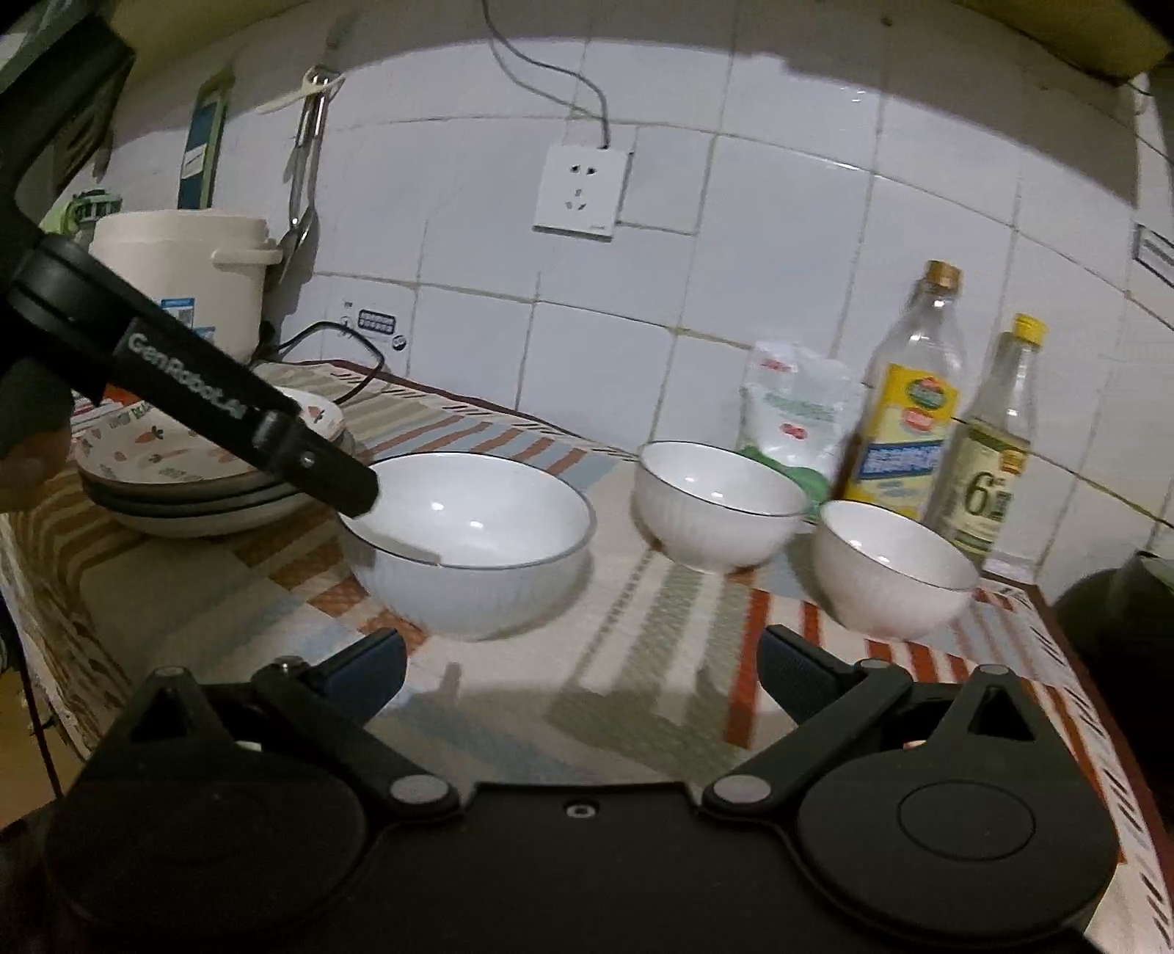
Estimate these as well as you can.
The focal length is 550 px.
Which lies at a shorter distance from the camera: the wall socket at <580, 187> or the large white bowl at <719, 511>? The large white bowl
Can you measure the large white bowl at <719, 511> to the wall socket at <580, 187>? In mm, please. 375 mm
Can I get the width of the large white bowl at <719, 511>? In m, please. 0.101 m
